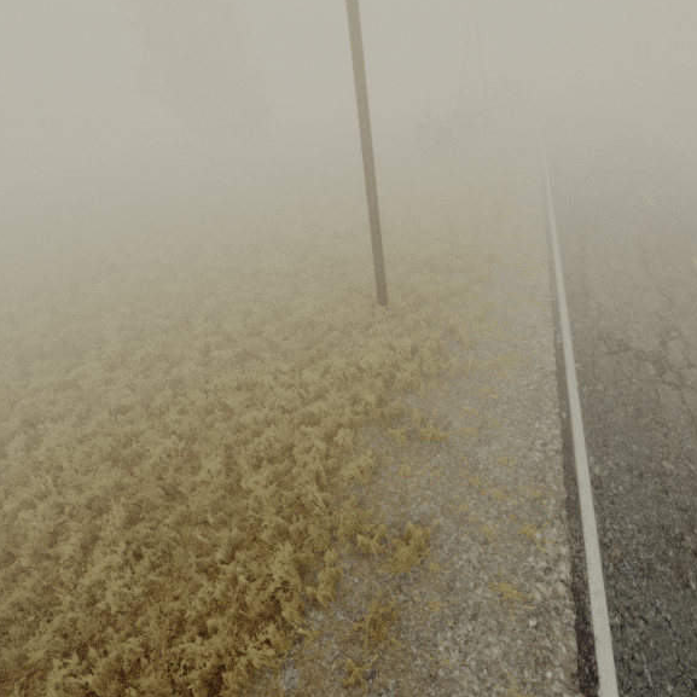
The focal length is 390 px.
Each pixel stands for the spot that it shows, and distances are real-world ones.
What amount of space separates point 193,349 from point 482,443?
790 cm

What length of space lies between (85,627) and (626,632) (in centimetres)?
692

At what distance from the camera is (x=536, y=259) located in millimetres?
12637

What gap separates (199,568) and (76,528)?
7.18 feet

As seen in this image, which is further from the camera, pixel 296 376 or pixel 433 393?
pixel 296 376

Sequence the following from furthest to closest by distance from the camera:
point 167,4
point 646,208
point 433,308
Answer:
point 167,4
point 646,208
point 433,308

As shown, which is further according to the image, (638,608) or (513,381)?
(513,381)

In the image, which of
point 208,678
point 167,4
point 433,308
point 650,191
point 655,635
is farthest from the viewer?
point 167,4

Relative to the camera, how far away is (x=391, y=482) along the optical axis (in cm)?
666

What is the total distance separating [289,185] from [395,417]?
21.2 metres

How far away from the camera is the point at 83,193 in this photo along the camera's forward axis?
30990 millimetres

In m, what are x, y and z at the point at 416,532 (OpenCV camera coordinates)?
(0.97, 2.59, 5.49)

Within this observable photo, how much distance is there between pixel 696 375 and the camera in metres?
7.33

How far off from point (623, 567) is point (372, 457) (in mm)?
3925

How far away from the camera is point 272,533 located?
248 inches

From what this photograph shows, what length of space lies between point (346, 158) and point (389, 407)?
27.8 m

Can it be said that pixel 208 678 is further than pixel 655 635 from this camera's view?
Yes

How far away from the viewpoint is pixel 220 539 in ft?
20.6

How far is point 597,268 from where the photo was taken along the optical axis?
11314 mm

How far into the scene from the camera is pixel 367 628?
14.8ft
